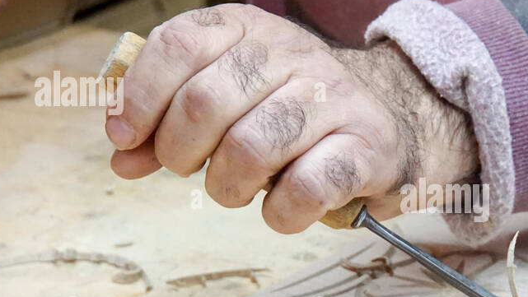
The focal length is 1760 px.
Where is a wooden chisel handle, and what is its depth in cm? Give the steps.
Location: (127, 59)
Endpoints: (112, 51), (352, 222)
Size in pixels = √((352 − 112)² + (222 − 51)²) = 295 px
True size ≈ 11.0 cm
Distance from the camera = focal length × true size ÷ size in pixels = 1760 × 11.0 ÷ 295 = 65.6 cm
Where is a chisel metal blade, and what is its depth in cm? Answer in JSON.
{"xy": [465, 285], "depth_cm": 69.7}
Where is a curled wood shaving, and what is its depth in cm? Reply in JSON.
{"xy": [56, 257], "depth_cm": 78.6}
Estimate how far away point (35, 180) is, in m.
0.870
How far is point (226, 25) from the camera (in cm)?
65.9
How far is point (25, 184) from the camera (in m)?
0.866
